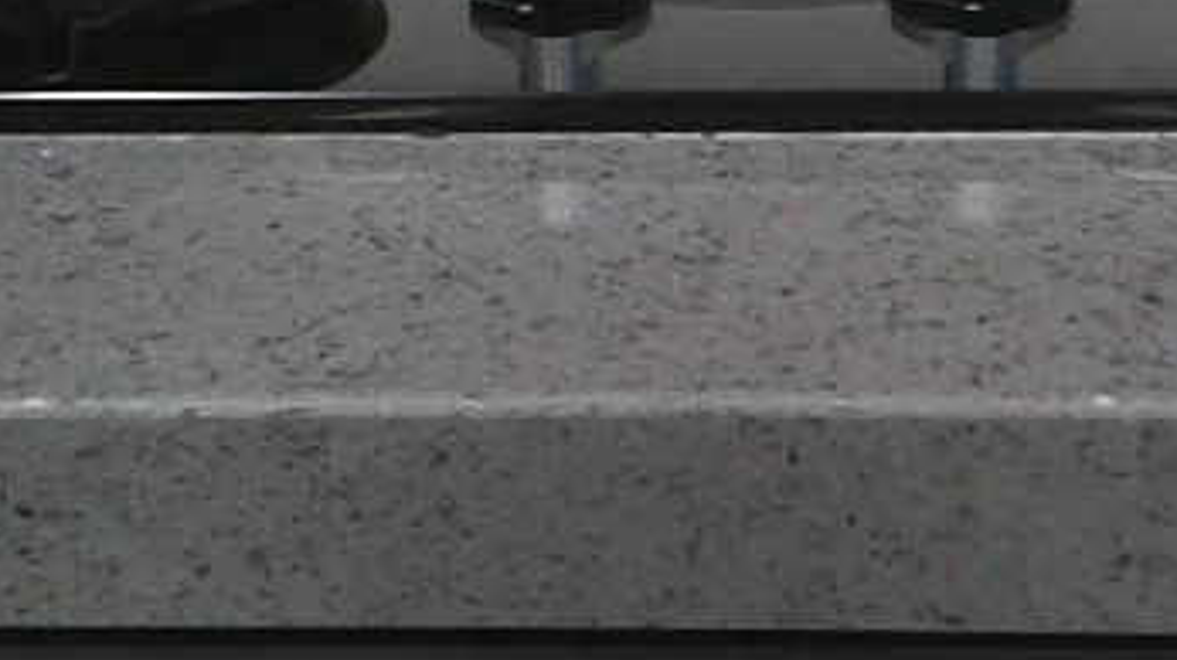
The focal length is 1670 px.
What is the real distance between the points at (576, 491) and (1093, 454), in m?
0.07
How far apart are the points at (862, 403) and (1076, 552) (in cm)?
3.9
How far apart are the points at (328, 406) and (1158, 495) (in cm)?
11.7
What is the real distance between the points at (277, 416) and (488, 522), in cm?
3.3
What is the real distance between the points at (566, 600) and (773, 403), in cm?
4.5
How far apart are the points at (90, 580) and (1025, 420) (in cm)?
13.7
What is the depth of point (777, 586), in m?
0.24
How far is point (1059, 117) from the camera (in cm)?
30.9
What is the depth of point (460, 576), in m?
0.24
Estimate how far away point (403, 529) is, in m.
0.24
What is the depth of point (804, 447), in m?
0.23
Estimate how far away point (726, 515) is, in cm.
23.8
